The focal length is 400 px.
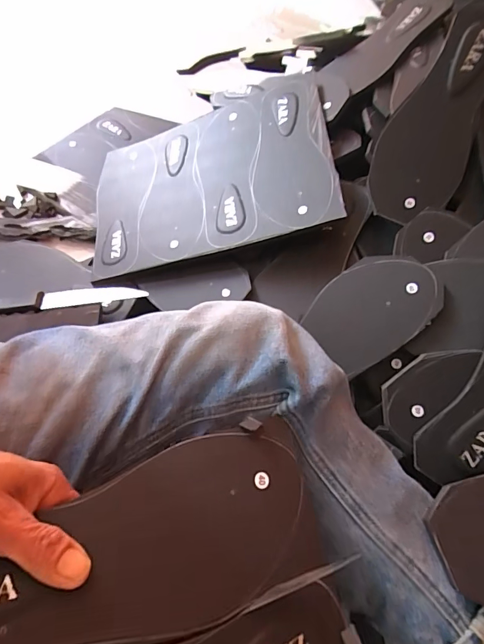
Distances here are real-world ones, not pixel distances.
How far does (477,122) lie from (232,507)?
1.537ft

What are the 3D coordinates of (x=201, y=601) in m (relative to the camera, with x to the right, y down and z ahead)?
(-0.024, 0.161, 0.243)

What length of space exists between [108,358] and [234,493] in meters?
0.14

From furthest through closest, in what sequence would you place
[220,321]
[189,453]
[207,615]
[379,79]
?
1. [379,79]
2. [220,321]
3. [189,453]
4. [207,615]

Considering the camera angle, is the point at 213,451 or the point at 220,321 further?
the point at 220,321

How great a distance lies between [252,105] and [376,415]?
447 mm

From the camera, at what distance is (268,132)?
1.747 ft

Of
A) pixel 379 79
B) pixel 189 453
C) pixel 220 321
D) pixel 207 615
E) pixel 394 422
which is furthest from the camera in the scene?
pixel 379 79

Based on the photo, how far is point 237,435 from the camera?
297 mm

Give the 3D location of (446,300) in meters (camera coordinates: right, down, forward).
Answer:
(0.206, -0.022, 0.407)

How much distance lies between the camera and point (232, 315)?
0.32 m

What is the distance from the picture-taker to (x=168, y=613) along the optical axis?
9.28 inches

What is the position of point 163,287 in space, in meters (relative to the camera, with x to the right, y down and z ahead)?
(-0.103, -0.046, 0.517)

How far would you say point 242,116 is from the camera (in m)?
0.56

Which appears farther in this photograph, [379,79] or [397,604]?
[379,79]

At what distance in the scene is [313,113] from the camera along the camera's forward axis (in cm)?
50.8

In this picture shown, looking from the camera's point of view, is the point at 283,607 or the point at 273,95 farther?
the point at 273,95

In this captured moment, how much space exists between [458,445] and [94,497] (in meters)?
0.32

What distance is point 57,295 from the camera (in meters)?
0.51

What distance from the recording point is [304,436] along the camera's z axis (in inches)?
12.69

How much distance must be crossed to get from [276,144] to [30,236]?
0.39 meters

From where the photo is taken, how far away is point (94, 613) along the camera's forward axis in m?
0.23

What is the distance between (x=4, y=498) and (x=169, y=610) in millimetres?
111
